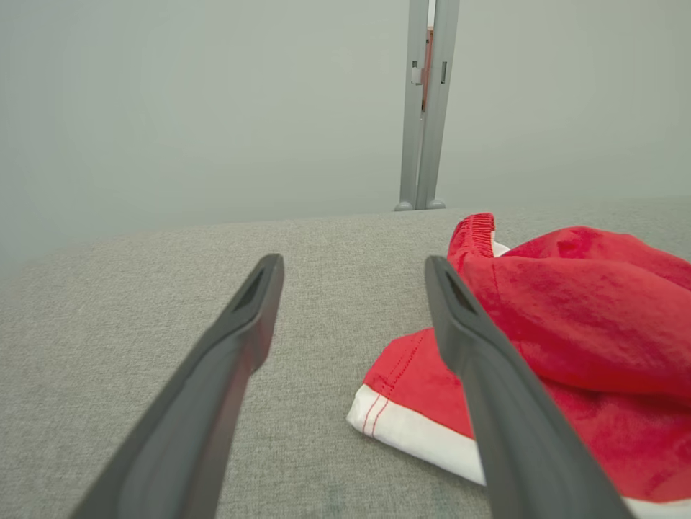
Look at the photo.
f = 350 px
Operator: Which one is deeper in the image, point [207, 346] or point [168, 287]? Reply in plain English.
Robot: Of point [168, 287] and point [207, 346], the camera is farther from point [168, 287].
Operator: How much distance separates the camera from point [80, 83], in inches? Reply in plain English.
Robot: The range from the camera to point [80, 83] is 22.0 inches.
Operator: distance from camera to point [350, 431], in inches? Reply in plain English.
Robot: As far as I can tell, point [350, 431] is 7.5 inches from the camera.
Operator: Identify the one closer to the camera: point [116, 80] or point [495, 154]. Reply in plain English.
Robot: Between point [495, 154] and point [116, 80], the nearer to the camera turns out to be point [116, 80].
